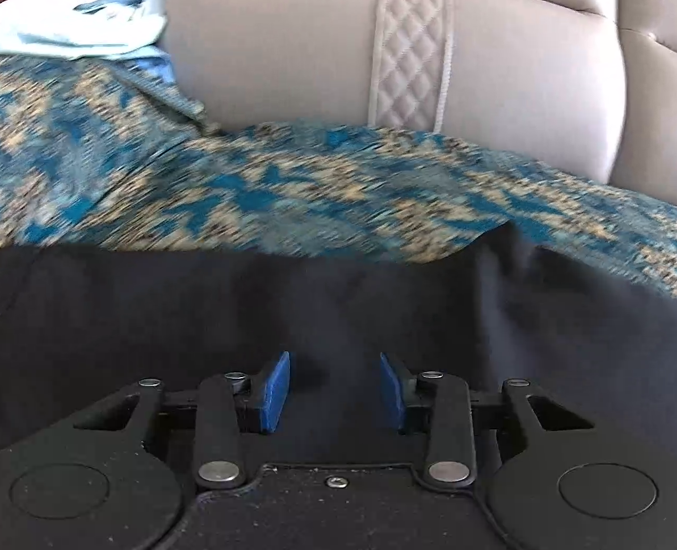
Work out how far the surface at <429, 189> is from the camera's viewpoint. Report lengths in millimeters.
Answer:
333 millimetres
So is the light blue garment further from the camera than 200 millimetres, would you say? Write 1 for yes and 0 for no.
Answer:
1
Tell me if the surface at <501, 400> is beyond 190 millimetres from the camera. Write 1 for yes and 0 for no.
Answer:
0
